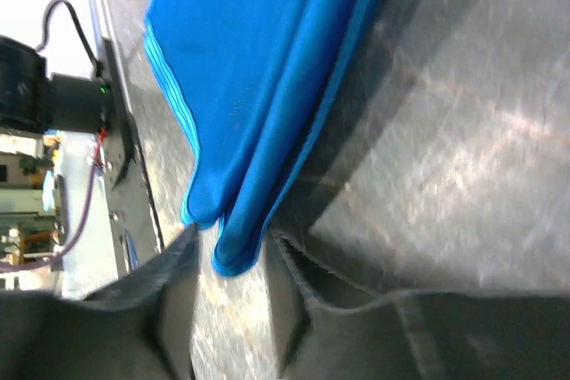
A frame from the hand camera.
### Estimate how far the cloth near (248, 57) sits to the left or right of the gripper tips. Answer in a sentence.
Seen from the wrist camera, the cloth near (248, 57) is offset from the fingertips by 0.8 cm right.

### Depth reading at the cloth near (248, 57)? Answer in a sentence.
From where the picture was taken, the cloth near (248, 57) is about 17.5 cm away.

